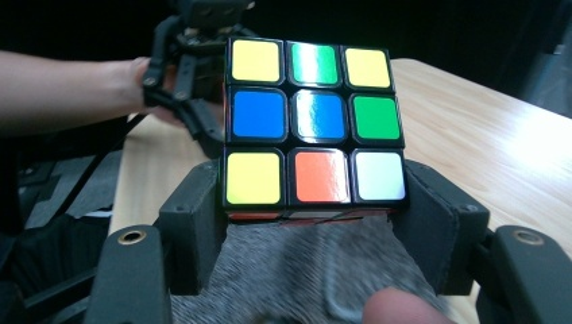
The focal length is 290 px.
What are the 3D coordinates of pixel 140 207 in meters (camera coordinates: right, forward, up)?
(-0.140, 0.283, -0.044)

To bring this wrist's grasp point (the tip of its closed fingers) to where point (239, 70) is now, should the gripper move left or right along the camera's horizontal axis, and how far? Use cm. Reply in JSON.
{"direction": "left", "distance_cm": 2.3}

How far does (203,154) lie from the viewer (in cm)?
35.7

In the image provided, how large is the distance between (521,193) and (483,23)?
4.092ft

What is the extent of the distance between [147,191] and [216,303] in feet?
0.536

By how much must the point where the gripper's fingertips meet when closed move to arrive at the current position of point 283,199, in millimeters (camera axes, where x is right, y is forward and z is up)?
(-9, -32, -4)

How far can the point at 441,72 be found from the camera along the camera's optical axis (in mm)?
593

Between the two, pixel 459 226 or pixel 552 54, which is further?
pixel 552 54

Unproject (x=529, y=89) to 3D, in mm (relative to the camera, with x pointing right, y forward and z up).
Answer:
(1034, 1231, 304)

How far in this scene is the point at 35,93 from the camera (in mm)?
315

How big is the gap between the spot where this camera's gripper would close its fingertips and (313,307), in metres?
0.118

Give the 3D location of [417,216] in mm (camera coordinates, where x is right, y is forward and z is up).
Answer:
(38, 83, -16)

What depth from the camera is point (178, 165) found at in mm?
340

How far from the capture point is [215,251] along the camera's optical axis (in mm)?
81

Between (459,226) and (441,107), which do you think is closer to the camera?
(459,226)

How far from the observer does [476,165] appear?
326 millimetres

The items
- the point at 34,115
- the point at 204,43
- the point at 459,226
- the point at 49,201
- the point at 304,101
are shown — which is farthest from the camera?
the point at 49,201

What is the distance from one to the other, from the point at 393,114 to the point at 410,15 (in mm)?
1504

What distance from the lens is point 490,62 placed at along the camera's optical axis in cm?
121.8

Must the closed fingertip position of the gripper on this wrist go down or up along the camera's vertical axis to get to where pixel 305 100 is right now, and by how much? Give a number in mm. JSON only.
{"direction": "up", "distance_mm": 26}

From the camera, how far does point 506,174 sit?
31.2 centimetres

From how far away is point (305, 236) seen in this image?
8.88 inches

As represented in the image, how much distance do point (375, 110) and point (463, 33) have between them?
4.947ft

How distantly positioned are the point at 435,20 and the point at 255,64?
1.590 meters

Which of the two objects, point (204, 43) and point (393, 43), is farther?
point (393, 43)

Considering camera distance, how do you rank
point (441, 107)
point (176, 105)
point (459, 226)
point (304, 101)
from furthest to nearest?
point (441, 107)
point (176, 105)
point (304, 101)
point (459, 226)

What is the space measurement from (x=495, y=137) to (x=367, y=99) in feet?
1.224
